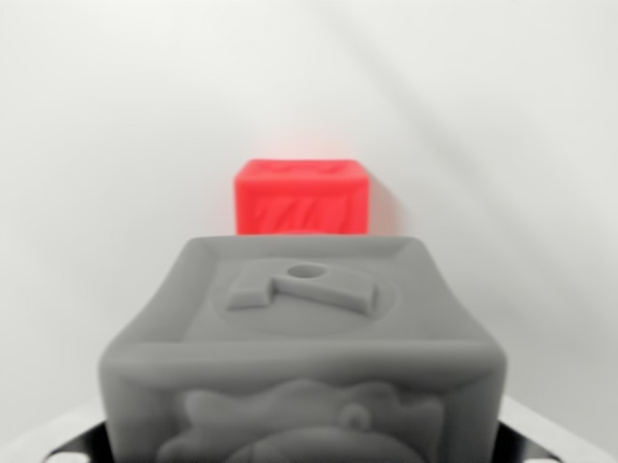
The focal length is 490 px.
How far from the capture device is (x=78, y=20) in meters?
0.217

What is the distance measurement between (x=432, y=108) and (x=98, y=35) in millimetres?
154

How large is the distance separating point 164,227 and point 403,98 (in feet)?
0.430

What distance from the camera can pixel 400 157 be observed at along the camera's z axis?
0.774 ft

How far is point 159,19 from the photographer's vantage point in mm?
217

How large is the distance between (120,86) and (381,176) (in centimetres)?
12.8

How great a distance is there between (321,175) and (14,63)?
0.150 m

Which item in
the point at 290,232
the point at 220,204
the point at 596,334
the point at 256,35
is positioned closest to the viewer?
the point at 290,232

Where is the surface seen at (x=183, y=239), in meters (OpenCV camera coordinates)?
(-0.067, 0.003, 0.246)

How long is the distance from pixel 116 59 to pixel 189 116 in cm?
4.0

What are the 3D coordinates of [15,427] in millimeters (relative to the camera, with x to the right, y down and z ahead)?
(-168, 109, 274)

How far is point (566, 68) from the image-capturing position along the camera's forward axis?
0.225 m

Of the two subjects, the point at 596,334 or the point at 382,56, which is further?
the point at 596,334

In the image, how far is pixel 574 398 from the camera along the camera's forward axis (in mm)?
274

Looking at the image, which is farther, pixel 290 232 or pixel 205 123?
pixel 205 123

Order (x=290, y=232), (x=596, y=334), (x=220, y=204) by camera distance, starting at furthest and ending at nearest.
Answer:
(x=596, y=334) → (x=220, y=204) → (x=290, y=232)

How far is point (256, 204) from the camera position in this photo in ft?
0.622

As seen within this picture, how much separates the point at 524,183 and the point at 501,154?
19 mm

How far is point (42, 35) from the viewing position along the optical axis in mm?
218

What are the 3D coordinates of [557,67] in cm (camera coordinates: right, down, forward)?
(11.0, -7.6, 22.5)

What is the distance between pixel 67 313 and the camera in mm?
256

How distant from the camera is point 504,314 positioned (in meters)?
0.259
